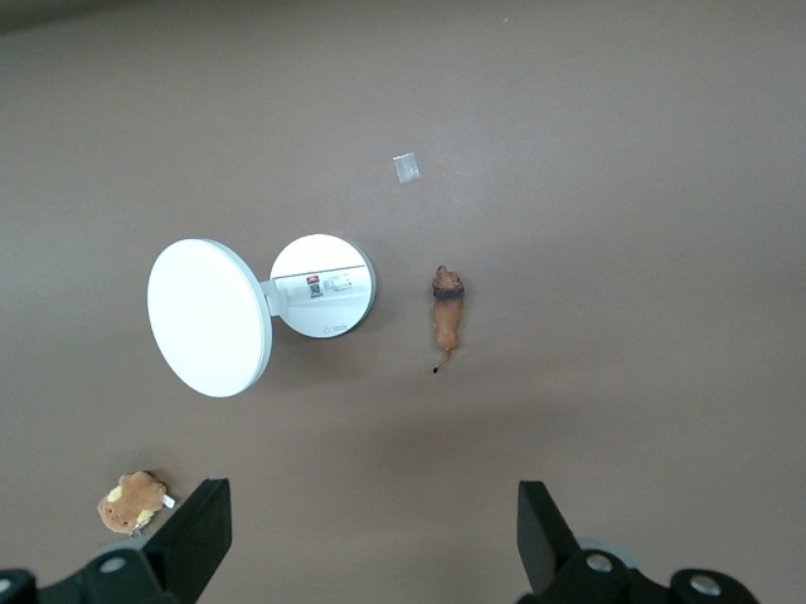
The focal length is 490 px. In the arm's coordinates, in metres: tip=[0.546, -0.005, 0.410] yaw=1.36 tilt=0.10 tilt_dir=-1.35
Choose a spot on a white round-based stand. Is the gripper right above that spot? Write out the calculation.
White round-based stand: at (210, 308)
Going straight down, the gripper lands at: (430, 314)
Gap right in the picture ≈ -0.143 m
Gap up in the picture ≈ 0.041 m
Picture right, in the arm's axes = (cos(yaw), sin(yaw)) = (cos(1.36), sin(1.36)) = (0.209, 0.978)
Picture up, in the arm's axes = (-sin(yaw), cos(yaw)) = (-0.978, 0.209)
Move = gap right × picture right + gap up × picture up = -0.143 × (0.209, 0.978) + 0.041 × (-0.978, 0.209) = (-0.070, -0.131) m
New position = tip + move = (0.546, -0.005) + (-0.070, -0.131) = (0.476, -0.136) m
Distance to move = √((-0.070)² + (-0.131)²) = 0.149 m
Lined up (within 0.02 m)? 0.149 ≥ 0.02, so no
